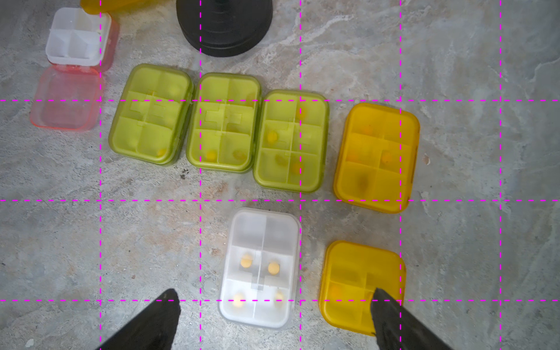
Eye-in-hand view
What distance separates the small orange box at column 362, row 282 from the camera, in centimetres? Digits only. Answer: 17.9
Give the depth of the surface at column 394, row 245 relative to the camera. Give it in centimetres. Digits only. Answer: 20.3
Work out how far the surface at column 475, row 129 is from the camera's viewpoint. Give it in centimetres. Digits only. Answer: 21.9
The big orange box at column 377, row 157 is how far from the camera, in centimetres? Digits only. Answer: 19.4
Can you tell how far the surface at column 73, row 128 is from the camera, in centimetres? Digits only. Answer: 23.4
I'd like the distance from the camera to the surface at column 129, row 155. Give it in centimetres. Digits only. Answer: 20.6
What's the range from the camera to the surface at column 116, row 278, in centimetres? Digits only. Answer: 20.6
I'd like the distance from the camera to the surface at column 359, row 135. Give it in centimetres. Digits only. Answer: 19.8
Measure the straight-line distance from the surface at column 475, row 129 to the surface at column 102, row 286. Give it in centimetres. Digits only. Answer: 43.4
